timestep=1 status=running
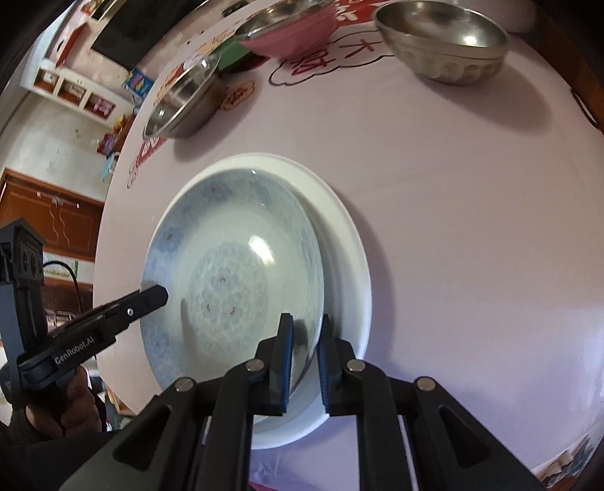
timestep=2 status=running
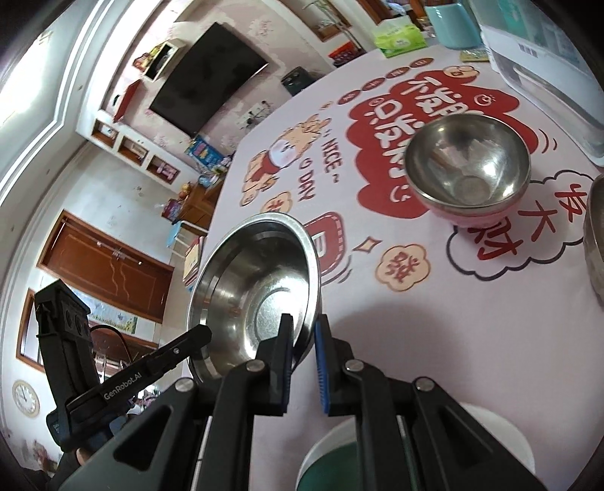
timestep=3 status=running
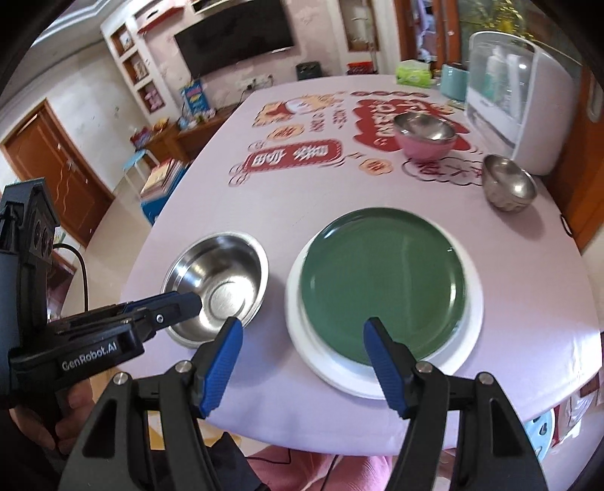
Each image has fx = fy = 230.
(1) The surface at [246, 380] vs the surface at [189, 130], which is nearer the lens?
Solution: surface at [246, 380]
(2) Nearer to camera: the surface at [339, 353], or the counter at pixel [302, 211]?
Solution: surface at [339, 353]
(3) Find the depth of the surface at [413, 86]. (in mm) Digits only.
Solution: 603
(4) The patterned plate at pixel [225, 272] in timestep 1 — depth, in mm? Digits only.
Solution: 163
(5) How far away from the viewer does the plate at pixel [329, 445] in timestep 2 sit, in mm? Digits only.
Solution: 160
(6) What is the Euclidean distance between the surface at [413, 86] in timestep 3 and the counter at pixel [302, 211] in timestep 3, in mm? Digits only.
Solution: 745
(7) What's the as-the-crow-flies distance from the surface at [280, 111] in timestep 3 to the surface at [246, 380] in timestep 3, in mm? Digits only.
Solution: 711
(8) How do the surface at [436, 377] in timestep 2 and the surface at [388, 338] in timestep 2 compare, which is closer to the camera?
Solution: surface at [436, 377] in timestep 2
